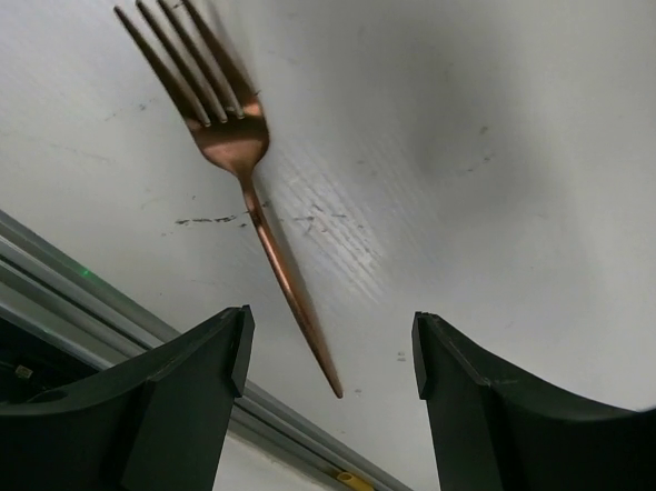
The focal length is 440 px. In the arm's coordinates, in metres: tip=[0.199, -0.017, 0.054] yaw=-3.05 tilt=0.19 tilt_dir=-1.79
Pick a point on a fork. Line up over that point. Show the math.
Fork: at (225, 117)
Where the gripper would land: (327, 238)
Gap right in the image: about -0.032 m
Gap up in the image: about 0.054 m
Image right, in the arm's axes = (cos(yaw), sin(yaw)) = (cos(-3.05), sin(-3.05)) = (-0.996, -0.091)
Image up, in the arm's axes = (-sin(yaw), cos(yaw)) = (0.091, -0.996)
Move = gap right * image right + gap up * image up = -0.032 * (-0.996, -0.091) + 0.054 * (0.091, -0.996) = (0.037, -0.051) m
New position = tip + move = (0.199, -0.017) + (0.037, -0.051) = (0.236, -0.068) m
Distance to move = sqrt(0.037^2 + (-0.051)^2) = 0.063 m
Already lined up (within 0.02 m)? 0.063 >= 0.02, so no
